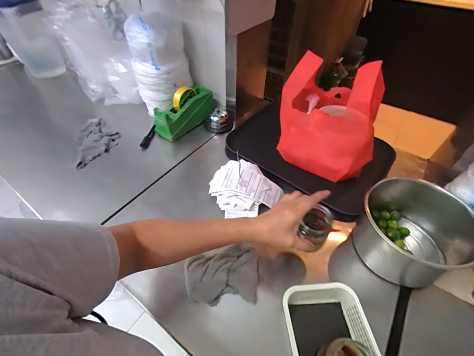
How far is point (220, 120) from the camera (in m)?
0.77
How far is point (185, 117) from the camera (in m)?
0.73
